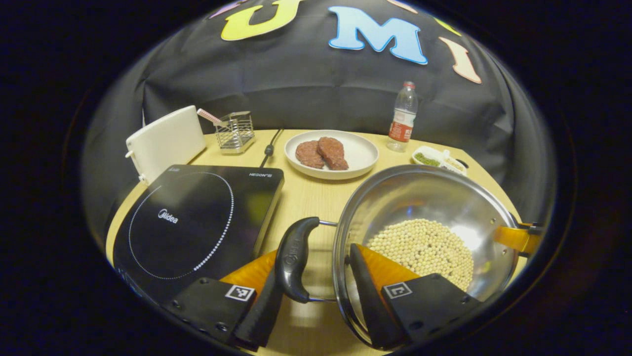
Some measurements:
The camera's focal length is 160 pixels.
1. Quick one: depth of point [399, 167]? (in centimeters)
I'd say 19.8 cm.
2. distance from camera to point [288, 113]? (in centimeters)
About 49.8 cm from the camera.
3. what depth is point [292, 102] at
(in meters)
Close to 0.470 m.
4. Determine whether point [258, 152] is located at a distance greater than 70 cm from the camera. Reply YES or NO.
NO
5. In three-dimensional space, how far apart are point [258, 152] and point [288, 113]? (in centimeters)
Somewhere around 20.8 cm.
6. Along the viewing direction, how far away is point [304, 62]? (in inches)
I'd say 14.5 in.
